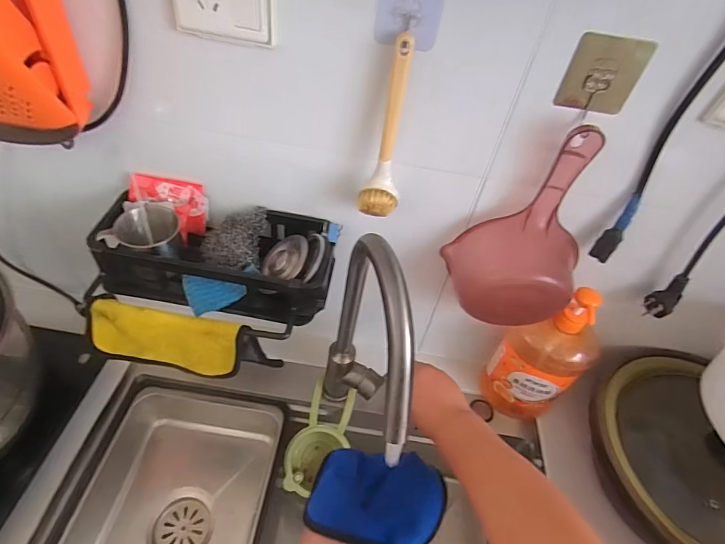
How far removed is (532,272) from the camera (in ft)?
1.635

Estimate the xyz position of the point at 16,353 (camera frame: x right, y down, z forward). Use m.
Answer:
(-0.417, 0.098, 0.509)

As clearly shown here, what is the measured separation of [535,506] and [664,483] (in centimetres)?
44.2

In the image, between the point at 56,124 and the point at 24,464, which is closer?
the point at 56,124

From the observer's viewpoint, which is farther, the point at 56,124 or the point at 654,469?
the point at 654,469

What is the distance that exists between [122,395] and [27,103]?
1.439 ft

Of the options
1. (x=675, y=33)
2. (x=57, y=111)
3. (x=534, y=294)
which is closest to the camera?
(x=675, y=33)

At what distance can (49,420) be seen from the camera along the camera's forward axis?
573mm

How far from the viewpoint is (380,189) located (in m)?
0.474

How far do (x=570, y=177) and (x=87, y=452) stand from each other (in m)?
0.717

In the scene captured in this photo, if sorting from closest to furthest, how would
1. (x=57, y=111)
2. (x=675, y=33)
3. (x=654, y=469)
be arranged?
(x=675, y=33) → (x=57, y=111) → (x=654, y=469)

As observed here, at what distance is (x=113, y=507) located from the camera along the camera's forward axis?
2.020 ft

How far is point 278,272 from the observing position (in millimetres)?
525

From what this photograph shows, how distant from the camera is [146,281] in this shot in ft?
1.732

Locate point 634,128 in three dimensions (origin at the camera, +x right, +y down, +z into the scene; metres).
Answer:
(0.278, -0.146, 0.432)

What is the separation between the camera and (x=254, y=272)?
0.527 m

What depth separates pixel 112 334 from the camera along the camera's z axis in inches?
19.51

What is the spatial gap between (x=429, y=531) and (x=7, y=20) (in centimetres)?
61.1

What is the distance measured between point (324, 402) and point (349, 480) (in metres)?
0.246

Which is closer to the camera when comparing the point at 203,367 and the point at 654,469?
the point at 203,367

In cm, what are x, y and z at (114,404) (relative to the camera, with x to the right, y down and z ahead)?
(-37.9, 20.2, 64.5)

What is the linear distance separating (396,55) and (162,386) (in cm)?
60.8

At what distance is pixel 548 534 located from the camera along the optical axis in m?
0.307
